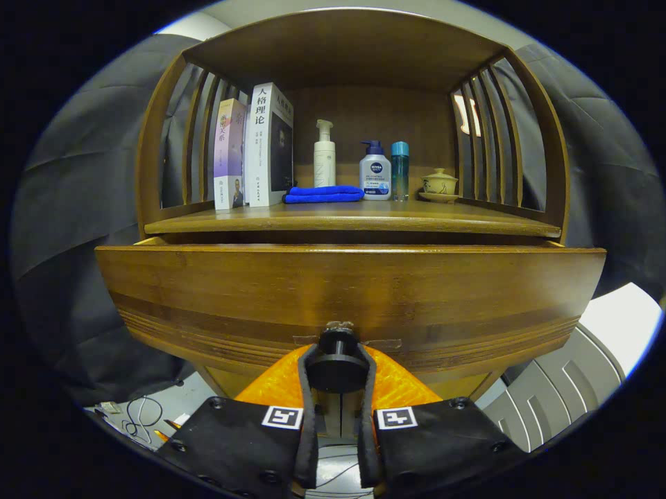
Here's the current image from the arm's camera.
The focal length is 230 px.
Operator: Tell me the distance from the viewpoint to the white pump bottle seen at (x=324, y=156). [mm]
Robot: approx. 406 millimeters
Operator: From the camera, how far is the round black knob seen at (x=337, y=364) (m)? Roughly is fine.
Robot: approx. 0.10 meters
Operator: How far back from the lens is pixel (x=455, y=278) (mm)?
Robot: approx. 122 millimeters
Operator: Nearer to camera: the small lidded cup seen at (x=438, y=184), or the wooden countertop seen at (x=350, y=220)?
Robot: the wooden countertop
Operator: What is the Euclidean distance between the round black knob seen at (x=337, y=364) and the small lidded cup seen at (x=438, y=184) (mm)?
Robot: approx. 431 millimeters
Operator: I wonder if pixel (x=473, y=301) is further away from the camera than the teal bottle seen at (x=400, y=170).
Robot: no
